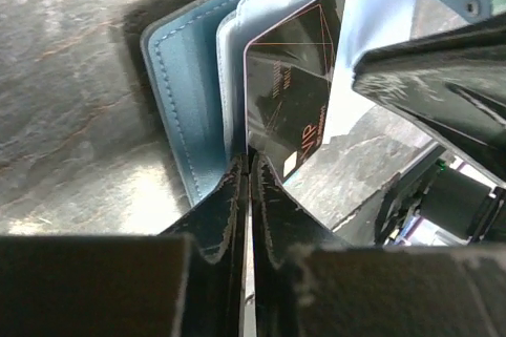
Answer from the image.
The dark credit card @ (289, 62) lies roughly 4 cm from the fingertips.
